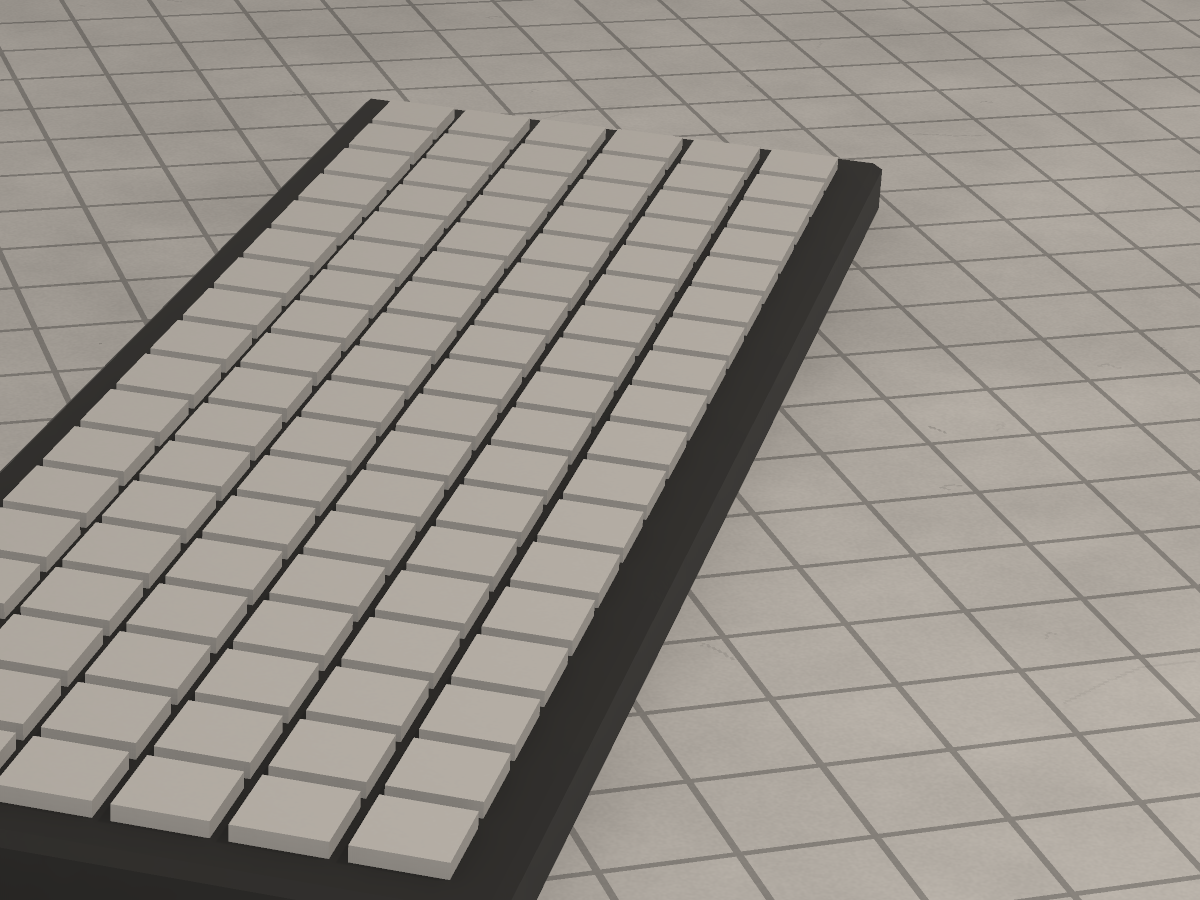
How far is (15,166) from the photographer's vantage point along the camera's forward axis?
82.6 centimetres

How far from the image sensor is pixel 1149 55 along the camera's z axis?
0.96 meters

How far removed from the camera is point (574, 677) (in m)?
0.57

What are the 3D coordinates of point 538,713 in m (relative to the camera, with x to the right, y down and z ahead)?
(-0.010, 0.043, 0.559)

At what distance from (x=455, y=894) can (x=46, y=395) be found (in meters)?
0.23

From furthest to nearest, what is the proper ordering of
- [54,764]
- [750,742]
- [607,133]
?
[607,133] > [750,742] > [54,764]

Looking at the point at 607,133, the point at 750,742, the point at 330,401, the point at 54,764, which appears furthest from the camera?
the point at 607,133

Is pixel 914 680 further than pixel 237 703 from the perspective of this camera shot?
Yes

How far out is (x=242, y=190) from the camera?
0.82 metres

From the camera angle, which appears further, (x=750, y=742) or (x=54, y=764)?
(x=750, y=742)

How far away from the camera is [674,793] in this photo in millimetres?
567

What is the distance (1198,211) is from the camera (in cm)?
84.2

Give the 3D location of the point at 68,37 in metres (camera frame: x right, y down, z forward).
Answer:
(-0.143, -0.111, 0.921)

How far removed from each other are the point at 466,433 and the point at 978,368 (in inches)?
5.51

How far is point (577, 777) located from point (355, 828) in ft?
0.14

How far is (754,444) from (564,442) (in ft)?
0.16

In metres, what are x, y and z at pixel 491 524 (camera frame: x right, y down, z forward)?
(-0.020, 0.014, 0.618)

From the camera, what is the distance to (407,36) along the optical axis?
3.076 feet

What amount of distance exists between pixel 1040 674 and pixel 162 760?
0.17 meters

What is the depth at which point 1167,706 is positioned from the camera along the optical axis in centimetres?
60.5

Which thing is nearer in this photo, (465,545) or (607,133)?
(465,545)

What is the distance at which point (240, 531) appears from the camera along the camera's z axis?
24.03 inches

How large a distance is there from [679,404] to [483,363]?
0.143 ft
